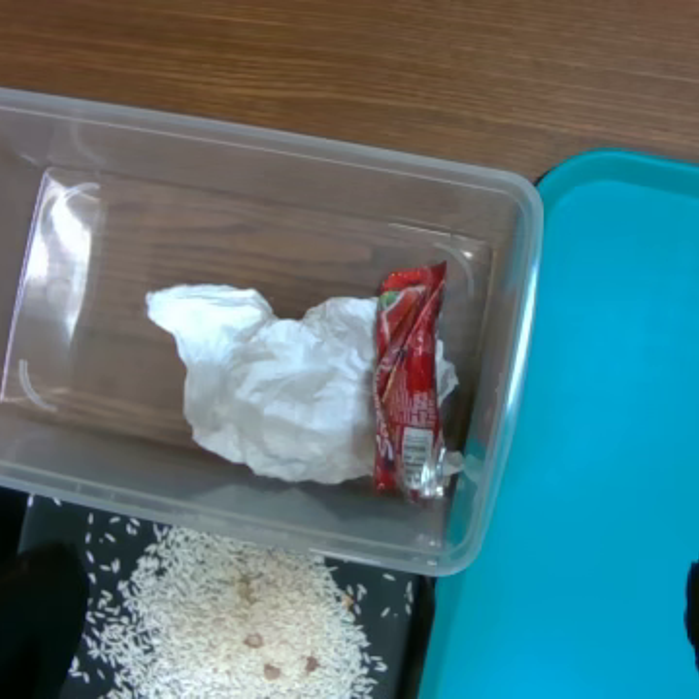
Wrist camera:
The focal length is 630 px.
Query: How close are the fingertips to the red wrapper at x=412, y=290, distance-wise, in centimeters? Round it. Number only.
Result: 27
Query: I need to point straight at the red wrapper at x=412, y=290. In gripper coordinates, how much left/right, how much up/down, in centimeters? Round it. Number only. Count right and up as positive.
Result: 1, -6
